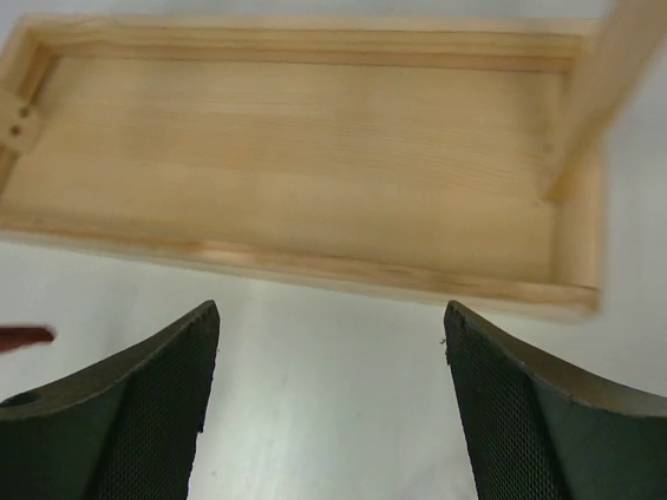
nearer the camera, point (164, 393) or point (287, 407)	point (164, 393)
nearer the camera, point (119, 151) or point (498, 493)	point (498, 493)
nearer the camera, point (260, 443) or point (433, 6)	point (260, 443)
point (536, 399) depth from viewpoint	0.08m
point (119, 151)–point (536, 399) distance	0.47m
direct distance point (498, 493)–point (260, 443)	0.28m
